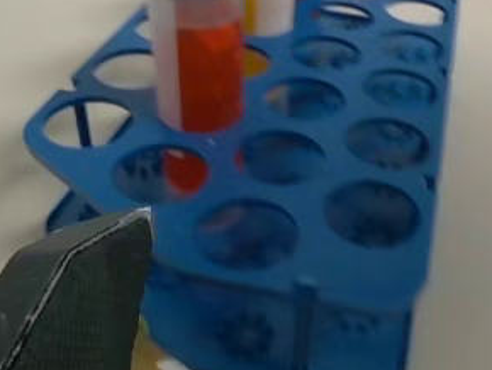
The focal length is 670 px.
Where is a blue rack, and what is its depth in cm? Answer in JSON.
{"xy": [289, 277], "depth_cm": 16.6}
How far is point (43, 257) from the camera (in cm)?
7.5
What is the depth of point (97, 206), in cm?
18.4
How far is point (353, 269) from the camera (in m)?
0.17
